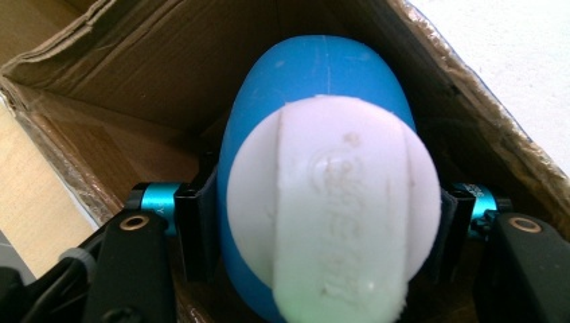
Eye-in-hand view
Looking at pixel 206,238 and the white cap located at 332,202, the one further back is pixel 206,238.
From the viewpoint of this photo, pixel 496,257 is 6.7 centimetres away.
